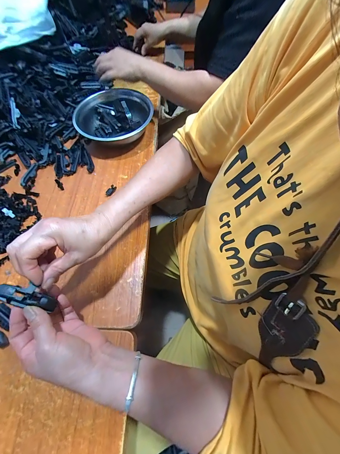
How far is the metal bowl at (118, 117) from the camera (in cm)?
51.3
